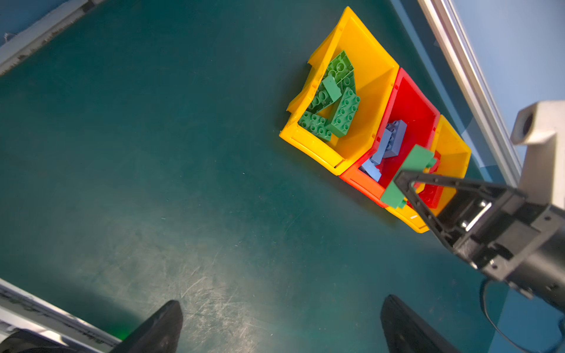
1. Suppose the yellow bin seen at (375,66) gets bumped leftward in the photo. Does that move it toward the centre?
yes
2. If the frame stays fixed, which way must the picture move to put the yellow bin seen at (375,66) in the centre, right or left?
left
